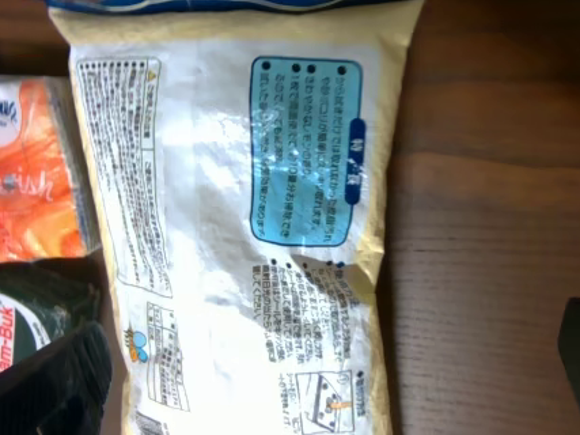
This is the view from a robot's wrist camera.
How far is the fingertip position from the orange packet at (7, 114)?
15.7 centimetres away.

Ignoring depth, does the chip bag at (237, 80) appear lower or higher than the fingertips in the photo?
In the photo, the chip bag at (237, 80) appears higher than the fingertips.

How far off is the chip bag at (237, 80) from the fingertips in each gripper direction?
2.6 centimetres to the left, 4.5 centimetres up and 6.2 centimetres forward.

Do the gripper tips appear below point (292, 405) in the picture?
No.

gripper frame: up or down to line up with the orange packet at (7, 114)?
It's up in the gripper's frame.

